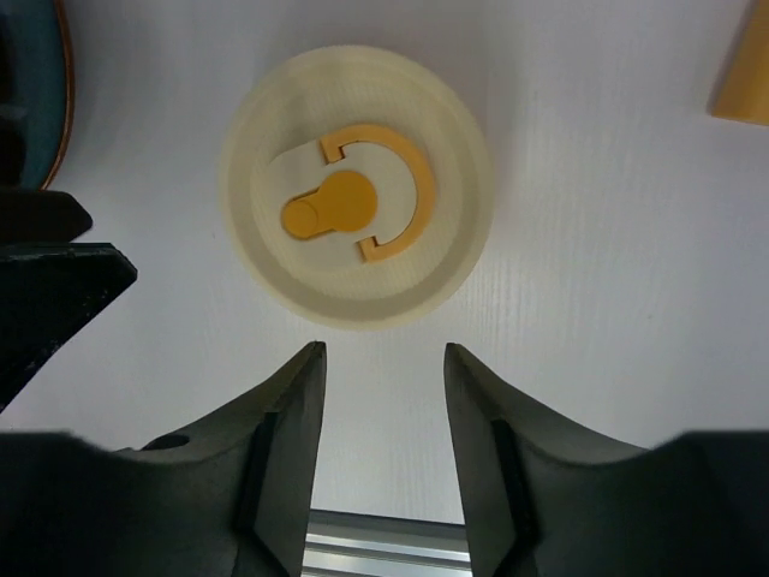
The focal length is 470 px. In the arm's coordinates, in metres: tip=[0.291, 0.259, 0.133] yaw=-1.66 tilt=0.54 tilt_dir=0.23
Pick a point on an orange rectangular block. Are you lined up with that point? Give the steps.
Orange rectangular block: at (743, 96)
Where the gripper would land: (410, 290)
Error right in the image ≈ 0.135 m
Error up in the image ≈ 0.077 m
Image right, in the arm's axes = (cos(yaw), sin(yaw)) = (cos(-1.66), sin(-1.66)) = (-0.089, -0.996)
Image up, in the arm's axes = (-sin(yaw), cos(yaw)) = (0.996, -0.089)
Move = error right × image right + error up × image up = 0.135 × (-0.089, -0.996) + 0.077 × (0.996, -0.089) = (0.065, -0.141) m
New position = tip + move = (0.291, 0.259) + (0.065, -0.141) = (0.356, 0.118) m
Length of the move = √(0.065² + (-0.141)²) = 0.155 m
Lined up (within 0.02 m)? 0.155 ≥ 0.02, so no
